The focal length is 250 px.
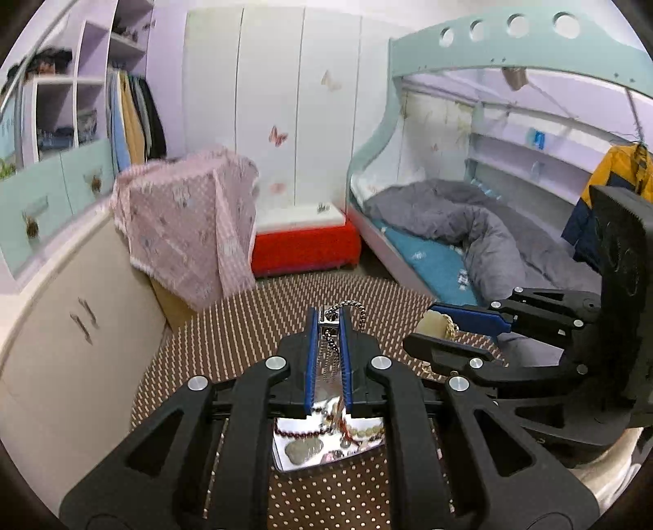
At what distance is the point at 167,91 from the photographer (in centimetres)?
102.9

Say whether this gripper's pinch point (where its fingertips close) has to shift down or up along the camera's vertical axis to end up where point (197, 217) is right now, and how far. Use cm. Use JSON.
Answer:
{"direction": "up", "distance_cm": 17.1}

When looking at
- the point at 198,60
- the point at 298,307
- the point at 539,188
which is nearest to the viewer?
the point at 298,307

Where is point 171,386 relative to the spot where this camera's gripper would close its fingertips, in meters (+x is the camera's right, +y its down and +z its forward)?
(-0.215, 0.149, 0.132)

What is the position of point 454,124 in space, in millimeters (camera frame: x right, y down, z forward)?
(1028, -1051, 1679)

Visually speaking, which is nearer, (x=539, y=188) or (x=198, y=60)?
(x=198, y=60)

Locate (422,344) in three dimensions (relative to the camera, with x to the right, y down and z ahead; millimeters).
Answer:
(53, 51, 128)

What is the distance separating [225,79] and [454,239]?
160.2 cm

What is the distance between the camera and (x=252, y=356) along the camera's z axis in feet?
1.08

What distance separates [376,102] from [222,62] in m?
1.05

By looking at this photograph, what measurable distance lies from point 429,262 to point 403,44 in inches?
53.62

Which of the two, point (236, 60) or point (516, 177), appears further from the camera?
point (516, 177)

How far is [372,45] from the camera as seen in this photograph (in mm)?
1262

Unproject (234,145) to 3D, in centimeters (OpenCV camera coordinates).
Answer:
(-58.5, -67.5, 140.8)

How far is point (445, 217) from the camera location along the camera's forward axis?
1.18 m

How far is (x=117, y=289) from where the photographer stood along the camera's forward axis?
69.7cm

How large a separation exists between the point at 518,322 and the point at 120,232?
114.2 cm

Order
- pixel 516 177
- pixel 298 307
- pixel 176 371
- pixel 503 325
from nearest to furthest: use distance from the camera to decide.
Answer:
pixel 503 325 → pixel 176 371 → pixel 298 307 → pixel 516 177

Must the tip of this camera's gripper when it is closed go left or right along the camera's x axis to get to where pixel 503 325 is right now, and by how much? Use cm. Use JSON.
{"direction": "right", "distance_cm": 10.6}

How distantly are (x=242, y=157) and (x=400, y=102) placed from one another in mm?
1152

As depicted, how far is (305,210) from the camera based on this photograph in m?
1.62

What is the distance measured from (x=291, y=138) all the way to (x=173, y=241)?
99.2 centimetres

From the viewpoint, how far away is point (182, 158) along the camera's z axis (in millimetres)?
1224

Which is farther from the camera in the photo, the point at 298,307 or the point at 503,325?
the point at 298,307

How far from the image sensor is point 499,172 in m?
1.59

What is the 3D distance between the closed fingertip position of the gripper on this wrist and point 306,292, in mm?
329

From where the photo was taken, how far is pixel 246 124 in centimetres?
136.3
